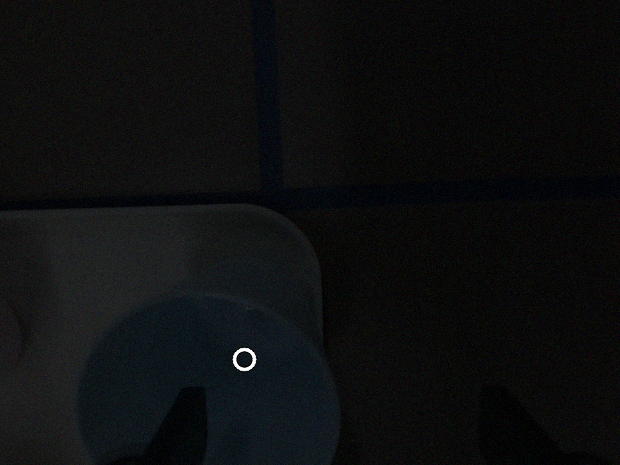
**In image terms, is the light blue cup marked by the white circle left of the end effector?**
Yes

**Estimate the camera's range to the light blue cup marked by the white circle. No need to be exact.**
Approximately 213 millimetres

